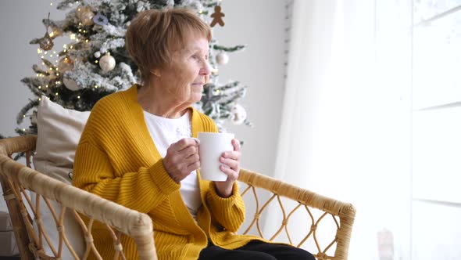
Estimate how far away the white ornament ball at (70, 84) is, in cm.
226.6
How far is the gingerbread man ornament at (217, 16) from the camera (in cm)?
230.9
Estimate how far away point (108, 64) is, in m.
2.25
